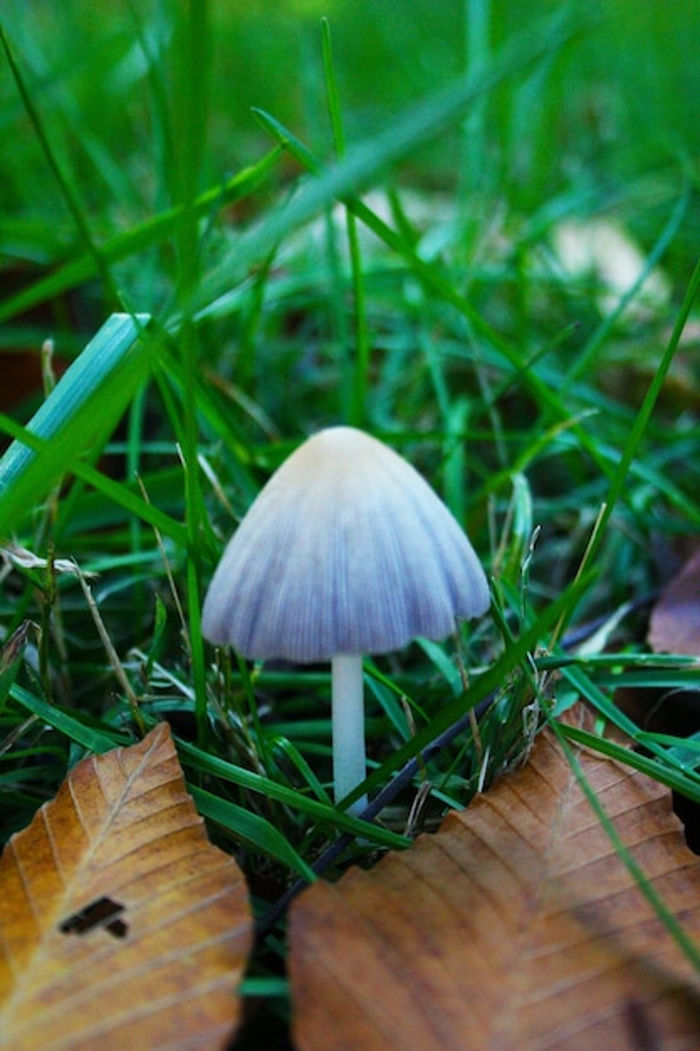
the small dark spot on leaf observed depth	0.15 m
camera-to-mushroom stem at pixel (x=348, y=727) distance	0.16 m
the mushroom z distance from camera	0.15 m
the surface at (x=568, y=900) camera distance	0.14 m
